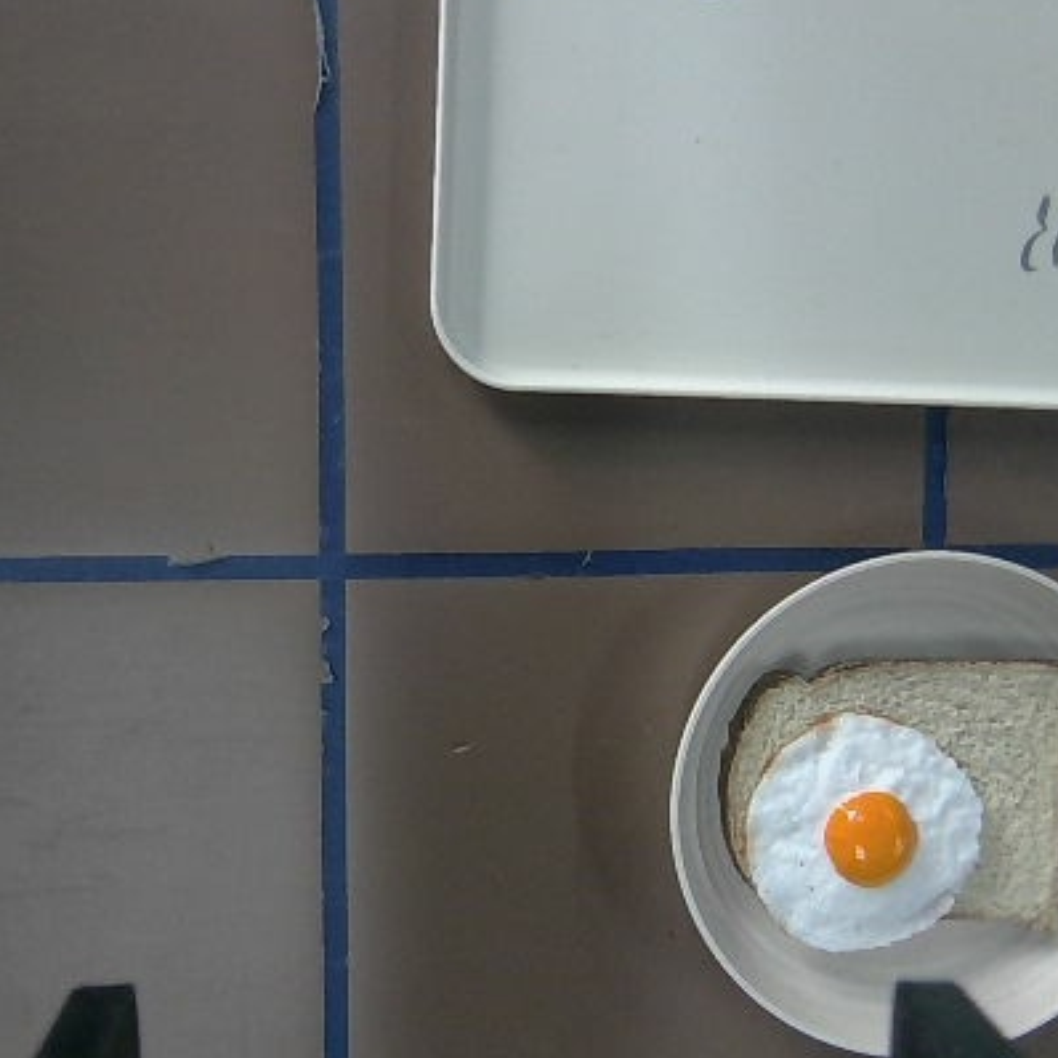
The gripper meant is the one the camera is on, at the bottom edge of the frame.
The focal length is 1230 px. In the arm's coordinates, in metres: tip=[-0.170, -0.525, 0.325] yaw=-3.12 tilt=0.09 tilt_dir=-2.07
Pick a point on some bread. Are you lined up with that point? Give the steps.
Bread: pixel (1006, 716)
Going straight down, the gripper lands at: (408, 692)
Error right in the picture ≈ 0.233 m
Error up in the picture ≈ -0.014 m
Picture right, in the arm's axes = (cos(yaw), sin(yaw)) = (cos(-3.12), sin(-3.12)) = (-1.000, -0.022)
Picture up, in the arm's axes = (-sin(yaw), cos(yaw)) = (0.022, -1.000)
Move = error right × picture right + error up × picture up = 0.233 × (-1.000, -0.022) + (-0.014) × (0.022, -1.000) = (-0.233, 0.009) m
Goal = tip + move = (-0.170, -0.525) + (-0.233, 0.009) = (-0.403, -0.516) m
Length of the move = √((-0.233)² + 0.009²) = 0.233 m
Lined up (within 0.02 m)? 0.233 ≥ 0.02, so no
